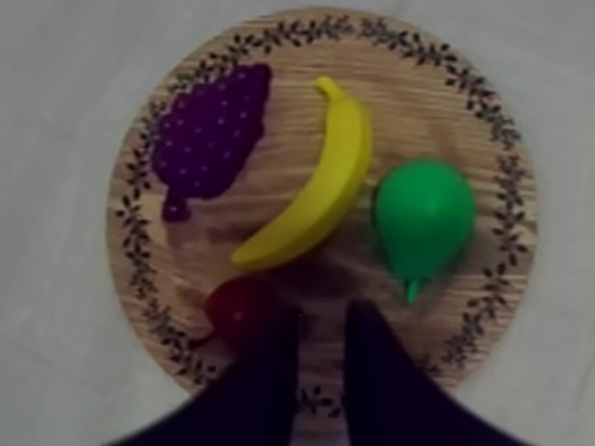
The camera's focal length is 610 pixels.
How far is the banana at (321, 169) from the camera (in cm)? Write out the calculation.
True size ≈ 12.4 cm
Edges: (274, 266), (355, 99)
Size in the image = √((355 - 274)² + (266 - 99)²) = 186 px
Distance = focal length · true size / size in the image = 610 · 12.4 / 186 = 40.7 cm
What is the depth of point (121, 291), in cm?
40.6
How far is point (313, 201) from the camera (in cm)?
38.8
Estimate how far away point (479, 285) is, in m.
0.40
